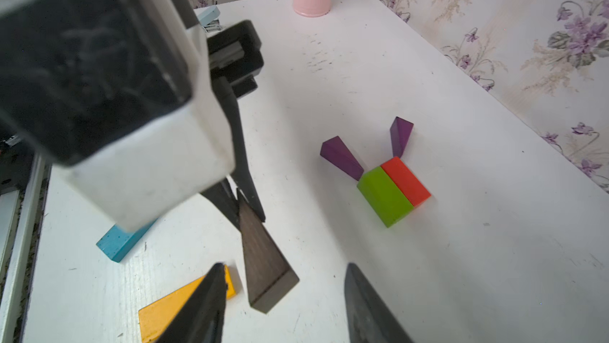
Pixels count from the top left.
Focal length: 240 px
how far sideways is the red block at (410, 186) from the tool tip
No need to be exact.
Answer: Right 6 in.
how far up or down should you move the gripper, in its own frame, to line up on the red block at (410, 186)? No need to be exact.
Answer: Down 4 in.
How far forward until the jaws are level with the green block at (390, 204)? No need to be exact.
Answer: ~6 in.
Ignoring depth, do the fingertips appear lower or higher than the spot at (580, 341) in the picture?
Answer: Higher.
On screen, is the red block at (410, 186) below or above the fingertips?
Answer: Above.
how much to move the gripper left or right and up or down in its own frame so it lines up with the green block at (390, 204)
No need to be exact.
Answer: Right 5 in; down 4 in.
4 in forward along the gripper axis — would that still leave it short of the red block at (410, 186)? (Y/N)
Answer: Y.
